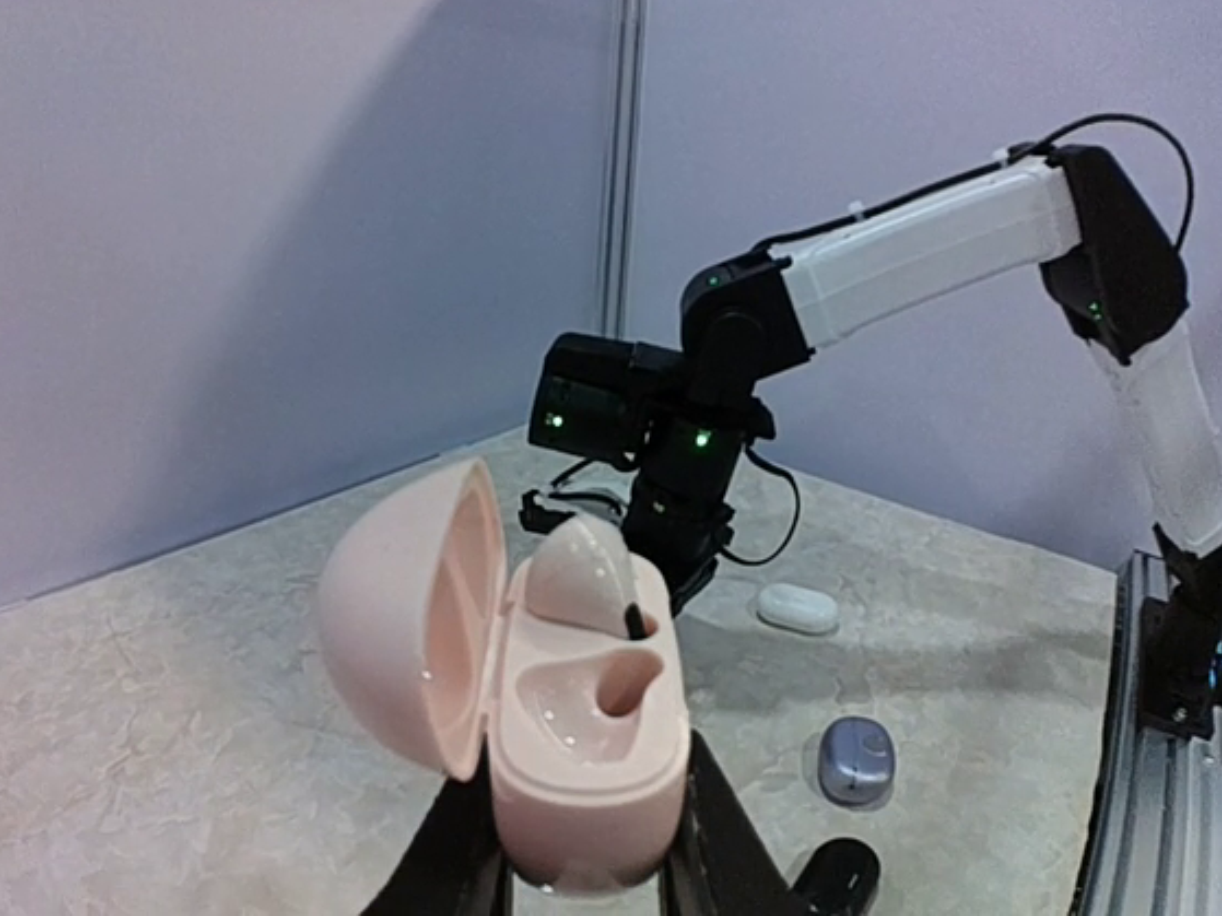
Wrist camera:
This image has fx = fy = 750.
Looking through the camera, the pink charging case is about 0.067 meters away.
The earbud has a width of 0.013 meters.
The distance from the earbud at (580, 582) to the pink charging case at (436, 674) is 0.024 meters.
